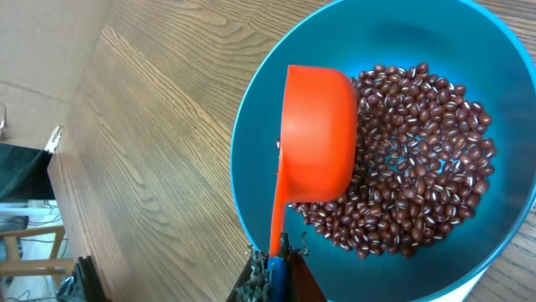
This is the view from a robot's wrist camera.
Q: What's the horizontal offset of the orange scoop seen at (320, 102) from the tool tip in this view?
A: right: 1.3cm
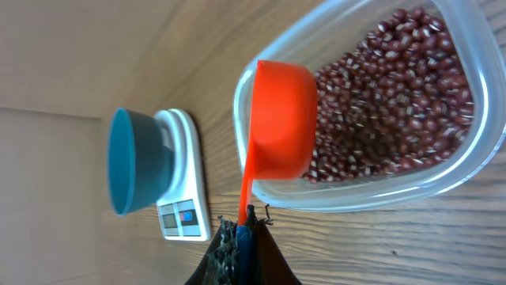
Q: What's the horizontal offset of the white scale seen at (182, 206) from the tool tip in this view?
(A) right: 11.0cm
(B) left: 11.0cm
A: (B) left: 11.0cm
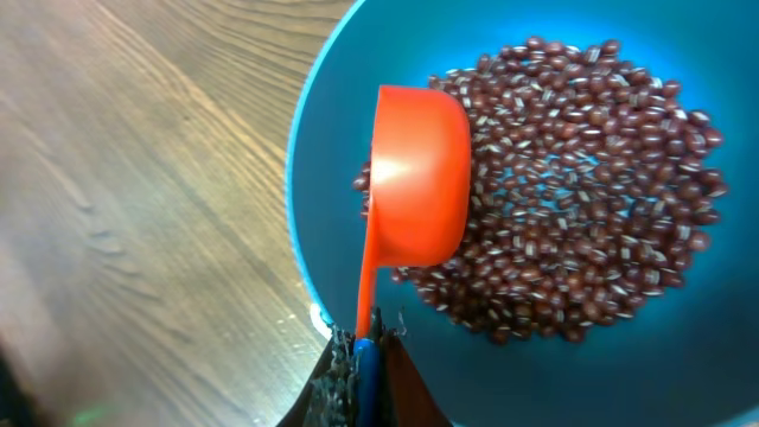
Q: What's the horizontal offset of the light-blue bowl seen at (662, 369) from the tool tip in this view?
(A) left: 8.9cm
(B) right: 8.9cm
A: (B) right: 8.9cm
